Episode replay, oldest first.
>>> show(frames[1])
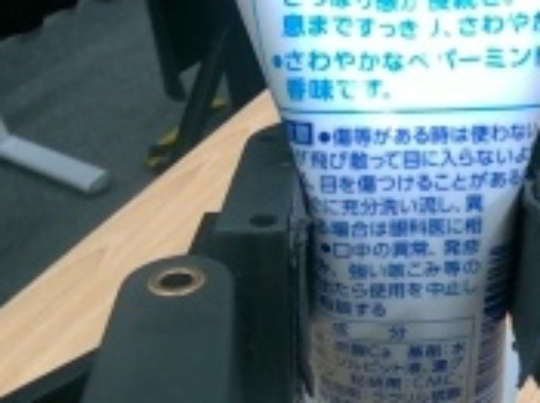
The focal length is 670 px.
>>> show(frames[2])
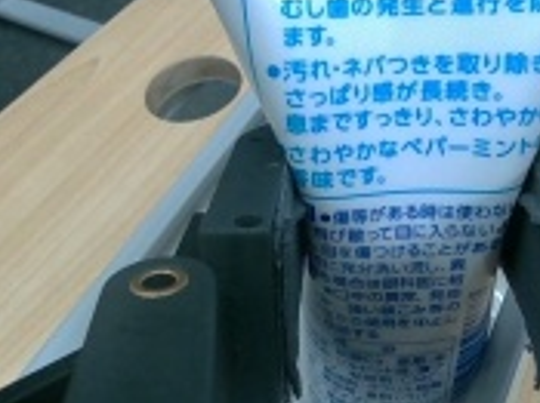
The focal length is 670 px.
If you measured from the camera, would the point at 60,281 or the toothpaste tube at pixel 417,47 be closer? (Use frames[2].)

The toothpaste tube at pixel 417,47.

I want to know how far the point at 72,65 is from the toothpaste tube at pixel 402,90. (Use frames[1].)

Around 198.1 cm.

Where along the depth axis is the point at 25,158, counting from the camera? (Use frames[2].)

Around 33.6 cm.

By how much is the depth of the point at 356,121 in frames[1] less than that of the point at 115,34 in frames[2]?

30.6 cm.

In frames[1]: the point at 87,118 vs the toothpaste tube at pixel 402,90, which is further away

The point at 87,118.

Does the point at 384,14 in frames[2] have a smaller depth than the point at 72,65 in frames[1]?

Yes.

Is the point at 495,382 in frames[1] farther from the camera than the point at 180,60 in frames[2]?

No.

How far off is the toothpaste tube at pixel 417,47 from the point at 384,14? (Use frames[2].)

Around 0.6 cm.

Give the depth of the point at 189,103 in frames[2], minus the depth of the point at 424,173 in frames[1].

26.3 cm.

